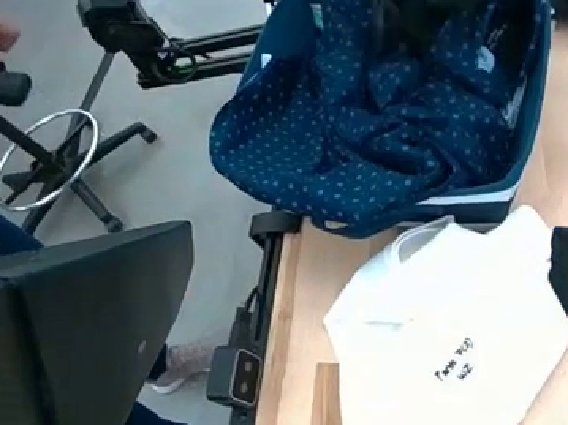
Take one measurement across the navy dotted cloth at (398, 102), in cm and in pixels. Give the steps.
True size ≈ 27.6 cm
Edge pixels: (226, 105), (517, 100)
Size in pixels = √((517 − 226)² + (105 − 100)²) = 291 px
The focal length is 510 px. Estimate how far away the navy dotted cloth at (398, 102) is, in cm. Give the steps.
Distance = focal length × true size / size in pixels = 510 × 27.6 / 291 = 48.4 cm
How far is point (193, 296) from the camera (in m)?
1.610
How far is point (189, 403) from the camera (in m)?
1.393
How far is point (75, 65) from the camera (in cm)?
259.9
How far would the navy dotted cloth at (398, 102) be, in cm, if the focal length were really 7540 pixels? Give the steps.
Distance = focal length × true size / size in pixels = 7540 × 27.6 / 291 = 715.1 cm
